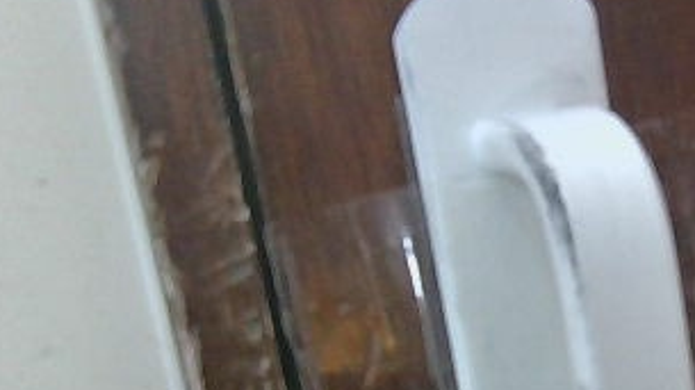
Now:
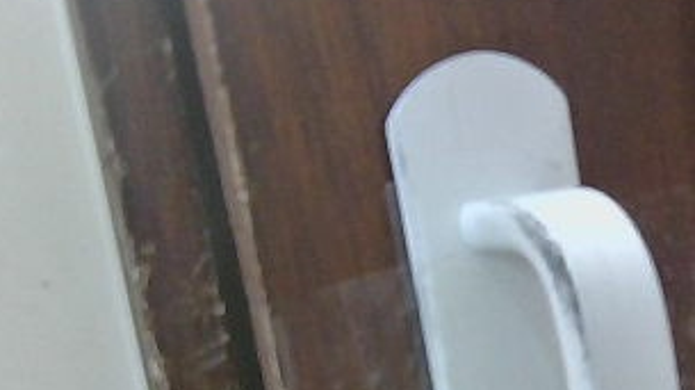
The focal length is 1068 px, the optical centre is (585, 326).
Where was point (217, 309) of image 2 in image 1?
[240, 213]
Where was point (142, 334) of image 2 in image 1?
[154, 242]
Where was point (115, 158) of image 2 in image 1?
[114, 30]
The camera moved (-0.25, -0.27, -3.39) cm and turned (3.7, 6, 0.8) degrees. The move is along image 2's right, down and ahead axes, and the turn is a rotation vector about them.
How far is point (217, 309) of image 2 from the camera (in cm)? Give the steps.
Same point in image 1: (240, 213)
Lens distortion: small
Corrected for the turn = (240, 213) rotated by (-3.7, -6, -0.8) degrees = (112, 285)
Disparity in x = 112 - 217 = -105 px
Pixels from centre = 112 - 585 = -473 px
Depth = (focal length × move right - pixels from centre × move ahead) / disparity = (1068 × (-0.25) - (-473) × (-3.39)) / (-105) = (-267 - 1603.47) / (-105) = -1870.47 / (-105) = 17.8 cm
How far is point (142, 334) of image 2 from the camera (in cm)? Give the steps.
Same point in image 1: (154, 242)
Lens distortion: small
Corrected for the turn = (154, 242) rotated by (-3.7, -6, -0.8) degrees = (18, 316)
Disparity in x = 18 - 142 = -124 px
Pixels from centre = 18 - 585 = -567 px
Depth = (focal length × move right - pixels from centre × move ahead) / disparity = (1068 × (-0.25) - (-567) × (-3.39)) / (-124) = (-267 - 1922.13) / (-124) = -2189.13 / (-124) = 17.7 cm
